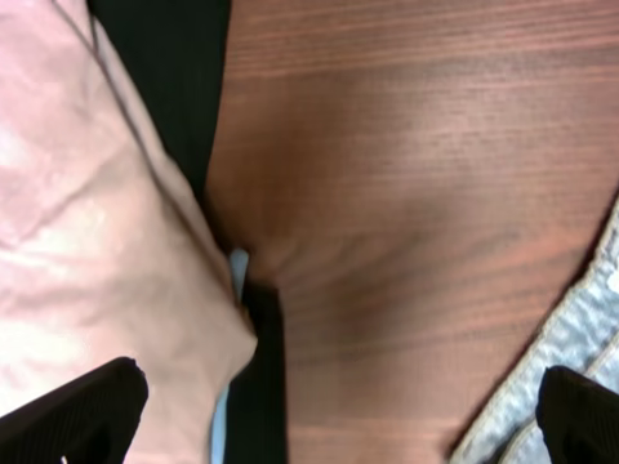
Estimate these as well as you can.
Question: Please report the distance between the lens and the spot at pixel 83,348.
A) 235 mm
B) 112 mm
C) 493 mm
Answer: A

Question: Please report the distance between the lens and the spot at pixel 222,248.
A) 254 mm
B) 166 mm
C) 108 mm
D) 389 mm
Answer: A

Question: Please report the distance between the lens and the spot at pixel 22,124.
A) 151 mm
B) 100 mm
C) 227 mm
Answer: C

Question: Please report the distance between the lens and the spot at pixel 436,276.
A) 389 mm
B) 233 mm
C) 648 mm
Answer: B

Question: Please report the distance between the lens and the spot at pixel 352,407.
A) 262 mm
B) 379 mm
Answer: A

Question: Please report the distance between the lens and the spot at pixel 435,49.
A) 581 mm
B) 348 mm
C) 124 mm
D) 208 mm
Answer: D

